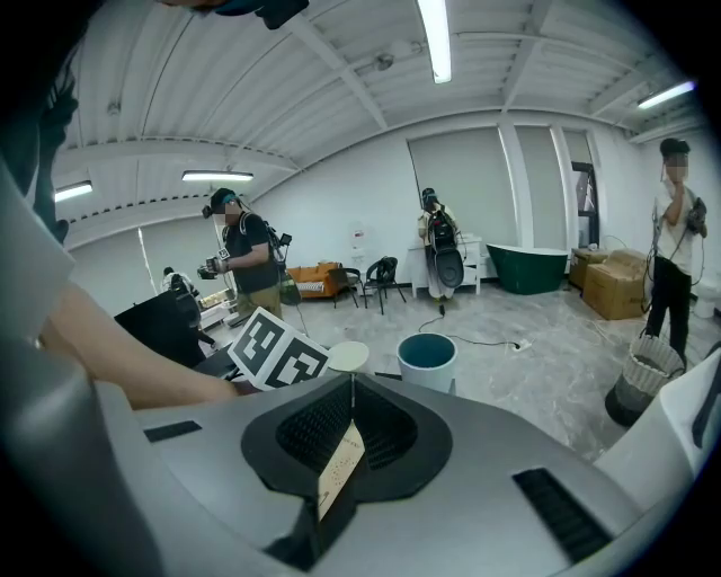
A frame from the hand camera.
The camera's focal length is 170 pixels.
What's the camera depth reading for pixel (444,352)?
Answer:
around 0.22 m
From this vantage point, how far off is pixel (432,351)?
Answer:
around 0.24 m
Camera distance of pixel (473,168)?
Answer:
around 1.94 m
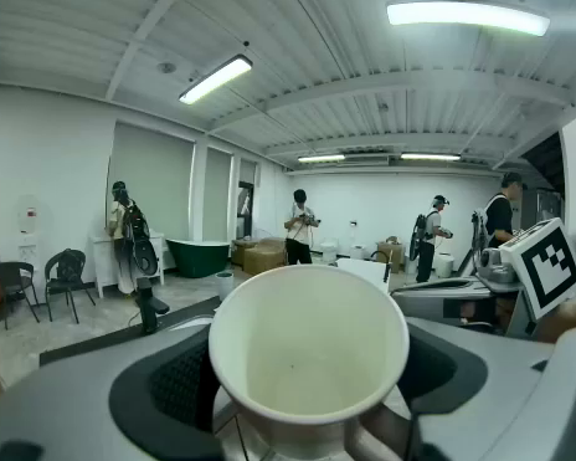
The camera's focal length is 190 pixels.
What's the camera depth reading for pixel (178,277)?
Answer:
around 2.87 m
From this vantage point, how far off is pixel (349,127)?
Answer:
around 3.03 m
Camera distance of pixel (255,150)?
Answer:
around 4.22 m
